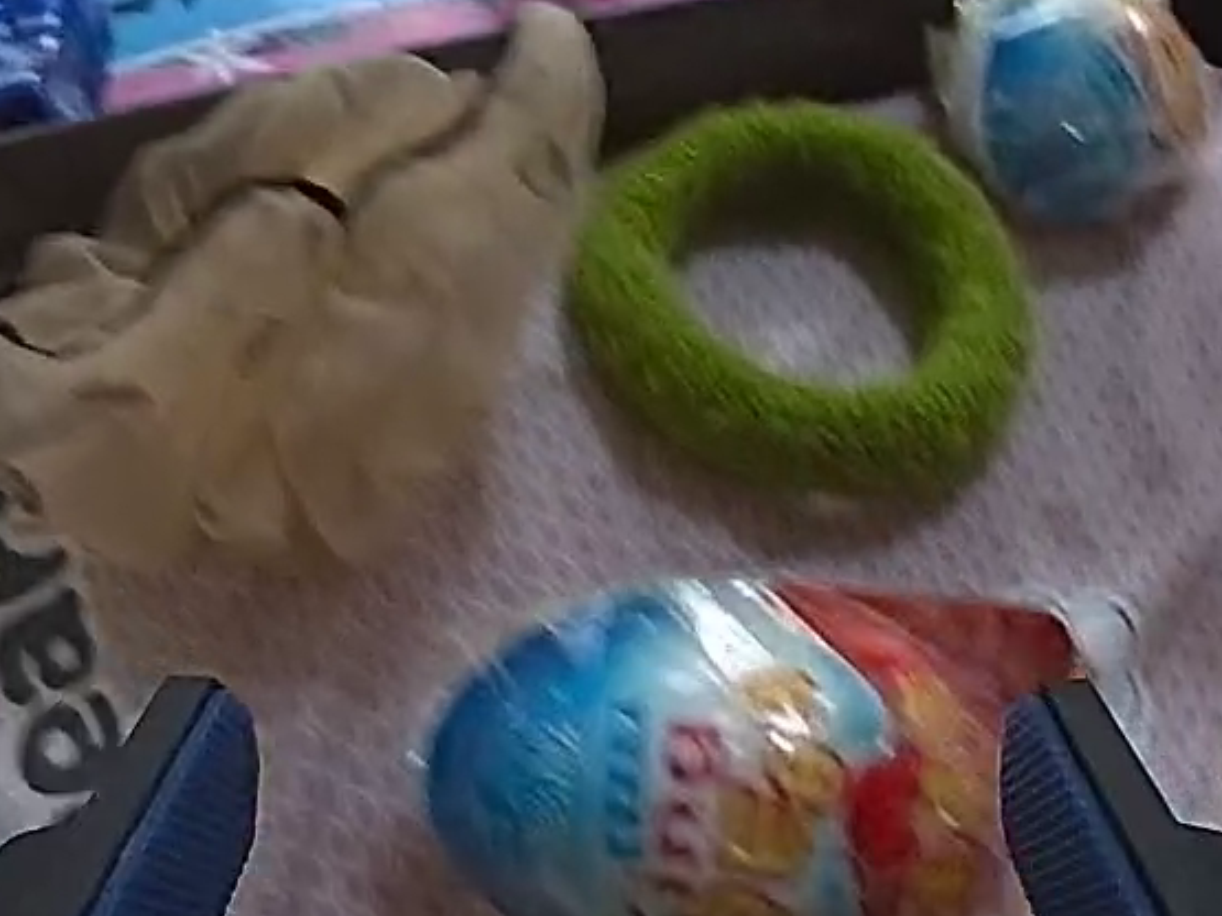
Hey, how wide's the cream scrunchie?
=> 9.6 cm.
